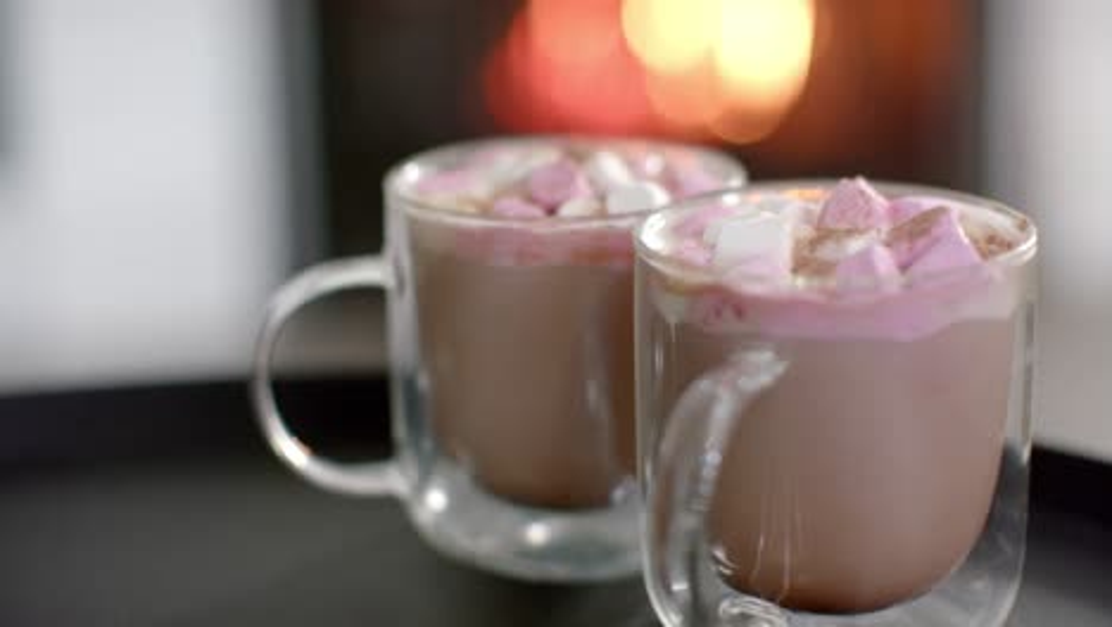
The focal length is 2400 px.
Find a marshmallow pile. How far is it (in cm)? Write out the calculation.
Pixel: (842, 238)
Edge pixels: (675, 241), (1020, 236)
Apparent size = √((1020 − 675)² + (241 − 236)²) = 345 px
Actual size ≈ 7.0 cm
Depth = focal length × actual size ÷ apparent size = 2400 × 7.0 ÷ 345 = 48.7 cm
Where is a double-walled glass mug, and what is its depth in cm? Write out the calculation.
Pixel: (509, 347)
Edge pixels: (471, 561), (542, 138)
Apparent size = √((542 − 471)² + (561 − 138)²) = 429 px
Actual size ≈ 10.1 cm
Depth = focal length × actual size ÷ apparent size = 2400 × 10.1 ÷ 429 = 56.5 cm
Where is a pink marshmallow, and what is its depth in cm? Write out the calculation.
Pixel: (923, 233)
Edge pixels: (892, 250), (956, 217)
Apparent size = √((956 − 892)² + (250 − 217)²) = 72 px
Actual size ≈ 1.5 cm
Depth = focal length × actual size ÷ apparent size = 2400 × 1.5 ÷ 72 = 50.0 cm
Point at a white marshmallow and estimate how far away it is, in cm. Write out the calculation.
Pixel: (754, 243)
Edge pixels: (716, 243), (790, 243)
Apparent size = 790 − 716 = 74 px
Actual size ≈ 1.5 cm
Depth = focal length × actual size ÷ apparent size = 2400 × 1.5 ÷ 74 = 48.6 cm
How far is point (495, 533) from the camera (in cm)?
57.7
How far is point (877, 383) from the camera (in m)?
0.476
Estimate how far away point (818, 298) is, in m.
0.470
